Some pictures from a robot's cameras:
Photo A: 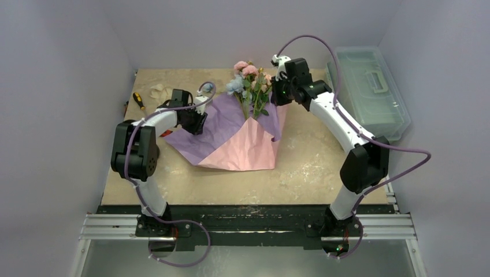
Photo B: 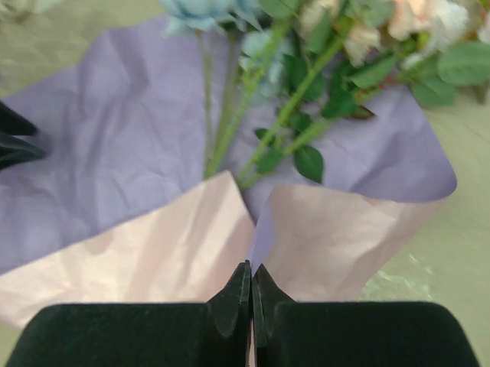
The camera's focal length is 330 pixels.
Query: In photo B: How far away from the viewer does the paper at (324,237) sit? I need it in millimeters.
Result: 286 millimeters
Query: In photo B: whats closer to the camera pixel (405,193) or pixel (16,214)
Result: pixel (405,193)
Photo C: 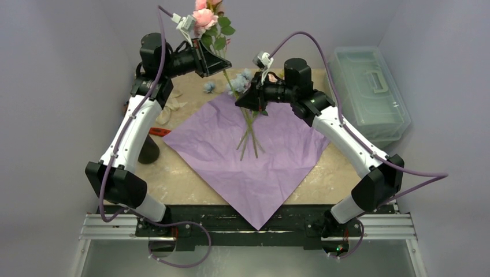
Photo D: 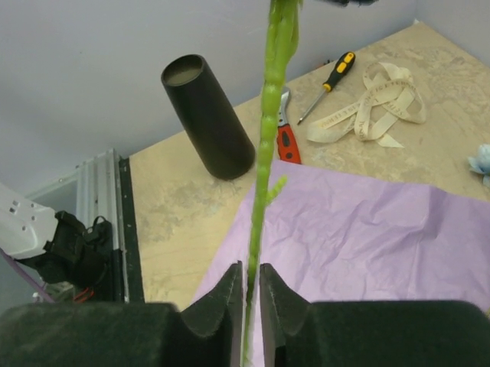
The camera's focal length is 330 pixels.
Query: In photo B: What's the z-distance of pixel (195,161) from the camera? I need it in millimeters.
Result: 361 millimeters
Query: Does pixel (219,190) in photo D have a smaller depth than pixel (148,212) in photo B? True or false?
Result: false
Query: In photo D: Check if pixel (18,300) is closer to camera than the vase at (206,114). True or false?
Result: false
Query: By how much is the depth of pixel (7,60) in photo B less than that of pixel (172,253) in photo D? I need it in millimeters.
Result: 139 millimeters
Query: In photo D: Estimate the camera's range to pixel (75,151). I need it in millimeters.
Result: 739 millimeters
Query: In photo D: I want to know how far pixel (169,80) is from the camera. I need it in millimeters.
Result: 482 millimeters
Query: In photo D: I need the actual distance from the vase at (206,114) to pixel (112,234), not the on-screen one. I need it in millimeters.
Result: 304 millimeters
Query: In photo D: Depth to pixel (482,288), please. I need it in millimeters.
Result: 388 millimeters
